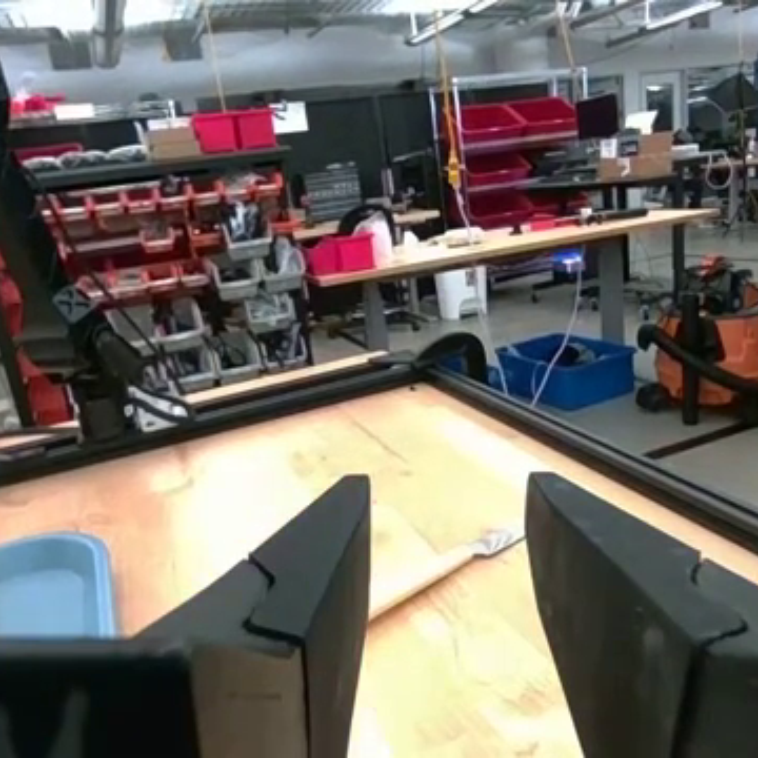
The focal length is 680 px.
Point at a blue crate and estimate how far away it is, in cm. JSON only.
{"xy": [584, 386], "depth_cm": 288.5}
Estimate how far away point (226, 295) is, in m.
2.202
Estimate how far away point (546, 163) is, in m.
3.748
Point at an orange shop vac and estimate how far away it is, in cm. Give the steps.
Pixel: (721, 329)
Edge pixels: (725, 259), (733, 412)
Span in pixels = √((733 - 725)² + (412 - 259)²) = 153 px
True span ≈ 56.3 cm
Distance = focal length · true span / span in pixels = 680 · 56.3 / 153 = 250.2 cm
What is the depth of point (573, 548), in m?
0.085
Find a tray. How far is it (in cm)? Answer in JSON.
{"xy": [43, 592], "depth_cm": 47.8}
